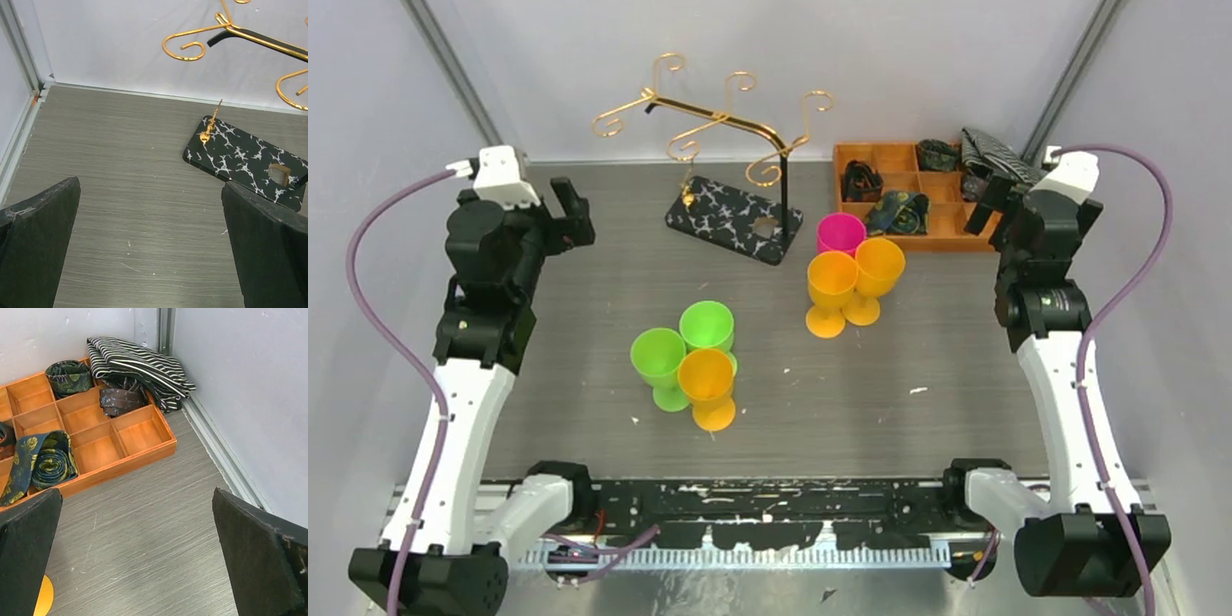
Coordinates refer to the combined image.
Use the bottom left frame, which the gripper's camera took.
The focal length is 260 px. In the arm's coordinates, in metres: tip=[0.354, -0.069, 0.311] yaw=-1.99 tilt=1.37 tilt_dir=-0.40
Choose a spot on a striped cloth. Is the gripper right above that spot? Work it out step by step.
Striped cloth: at (137, 363)
Where the gripper would land: (148, 564)
Gap right in the picture ~ -0.012 m
Gap up in the picture ~ 0.322 m
Picture right, in the arm's axes = (cos(yaw), sin(yaw)) = (cos(-1.99), sin(-1.99)) = (-0.407, -0.913)
Picture up, in the arm's axes = (-sin(yaw), cos(yaw)) = (0.913, -0.407)
Move = gap right * picture right + gap up * picture up = -0.012 * (-0.407, -0.913) + 0.322 * (0.913, -0.407) = (0.299, -0.120) m
Goal = tip + move = (0.354, -0.069) + (0.299, -0.120) = (0.653, -0.189) m
Length of the move = sqrt(0.299**2 + (-0.120)**2) = 0.322 m
Lined up (within 0.02 m)? 0.322 >= 0.02, so no
